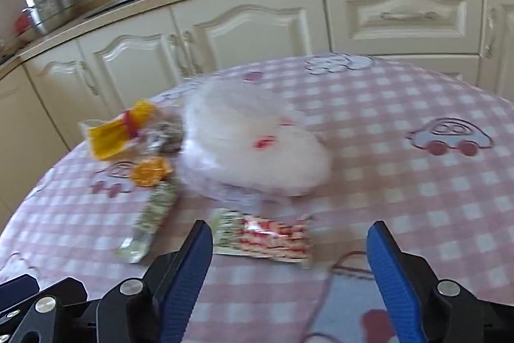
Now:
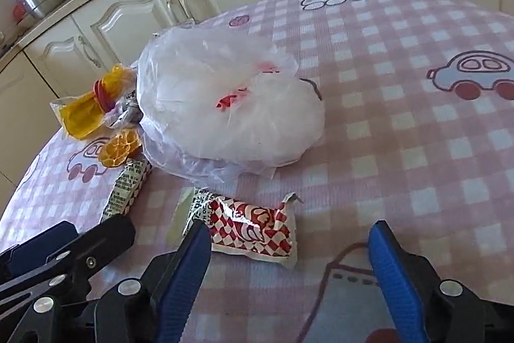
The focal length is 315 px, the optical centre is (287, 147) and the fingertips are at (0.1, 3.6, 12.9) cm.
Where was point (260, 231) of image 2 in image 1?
[284, 240]
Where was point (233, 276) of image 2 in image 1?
[258, 274]
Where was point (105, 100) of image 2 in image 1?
[132, 129]
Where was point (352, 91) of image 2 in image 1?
[349, 145]
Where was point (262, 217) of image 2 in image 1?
[286, 229]
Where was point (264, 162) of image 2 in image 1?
[285, 192]
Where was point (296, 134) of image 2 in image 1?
[311, 172]
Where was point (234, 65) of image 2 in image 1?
[262, 116]
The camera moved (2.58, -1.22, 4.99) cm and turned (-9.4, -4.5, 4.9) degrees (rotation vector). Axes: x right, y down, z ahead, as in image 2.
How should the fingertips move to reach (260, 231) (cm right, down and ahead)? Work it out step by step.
Match in image 1: (284, 240)
Lens distortion: small
Corrected for the turn = (284, 240) rotated by (9.4, 4.5, -4.9) degrees = (314, 185)
Shift in x = 314 - 260 = 54 px
Pixels from centre = 314 - 287 = 27 px
Depth = (focal length * move right - pixels from centre * move ahead) / shift = (315 * 2.58 - 27 * 4.99) / 54 = (812.7 - 134.73) / 54 = 677.97 / 54 = 12.6 cm
Right of the camera = (x - centre x) * depth / focal length = (260 - 287) * 12.6 / 315 = -1.1 cm
Down from the camera = (y - centre y) * depth / focal length = (231 - 147) * 12.6 / 315 = 3.4 cm
From the fingertips = (right, down, depth) - fingertips = (-1.1, 3.4, 12.6) - (0.1, 3.6, 12.9) = (-1.2, -0.2, -0.3) cm
Between the fingers? yes
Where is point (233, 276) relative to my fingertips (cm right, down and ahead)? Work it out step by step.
Match in image 1: (258, 274)
Lens distortion: small
Corrected for the turn = (258, 274) rotated by (9.4, 4.5, -4.9) degrees = (292, 218)
Shift in x = 292 - 233 = 59 px
Pixels from centre = 292 - 287 = 5 px
Depth = (focal length * move right - pixels from centre * move ahead) / shift = (315 * 2.58 - 5 * 4.99) / 59 = (812.7 - 24.95) / 59 = 787.75 / 59 = 13.4 cm
Right of the camera: about -2.5 cm
Down from the camera: about 5.9 cm
From the fingertips = (right, down, depth) - fingertips = (-2.5, 5.9, 13.4) - (0.1, 3.6, 12.9) = (-2.6, 2.3, 0.5) cm
Between the fingers? no
